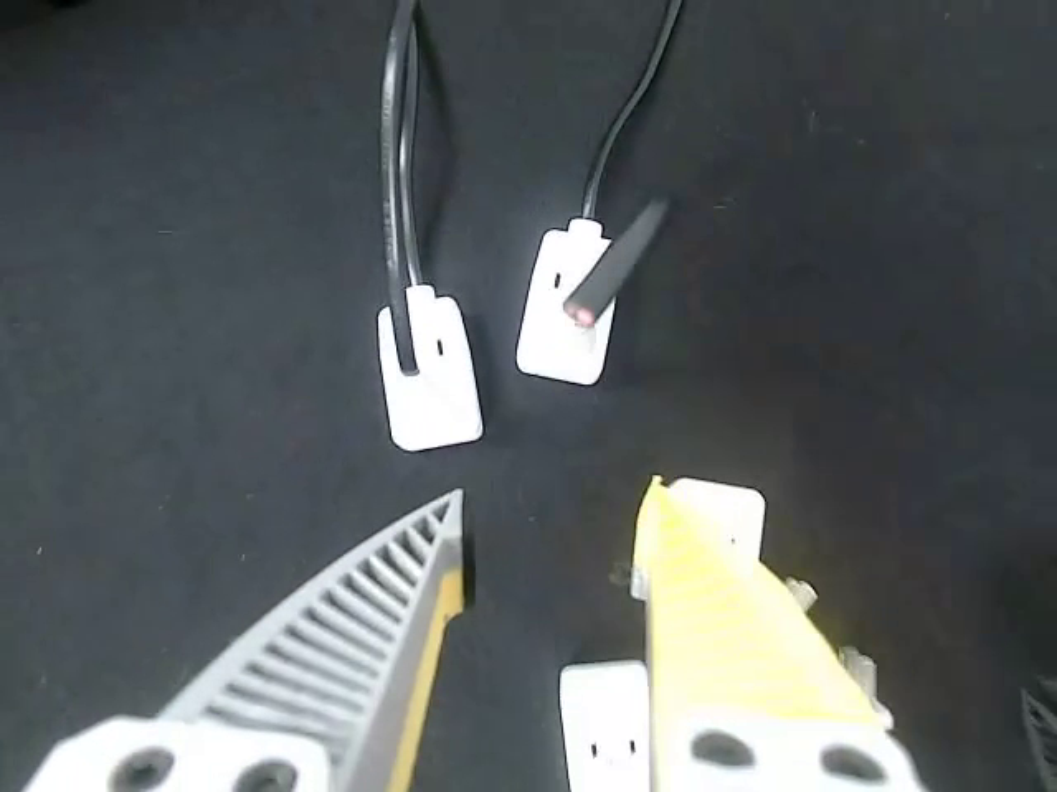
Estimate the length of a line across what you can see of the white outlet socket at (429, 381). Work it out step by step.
Actual span ≈ 5.5 cm
Edges: (414, 285), (439, 445)
Apparent span = √((439 − 414)² + (445 − 285)²) = 162 px
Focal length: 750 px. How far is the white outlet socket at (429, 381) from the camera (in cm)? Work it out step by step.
Depth = focal length × actual span / apparent span = 750 × 5.5 / 162 = 25.5 cm
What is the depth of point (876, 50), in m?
0.274
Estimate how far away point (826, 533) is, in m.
0.260
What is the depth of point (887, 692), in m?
0.255
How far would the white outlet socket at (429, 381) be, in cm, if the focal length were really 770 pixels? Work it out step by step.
Depth = focal length × actual span / apparent span = 770 × 5.5 / 162 = 26.1 cm
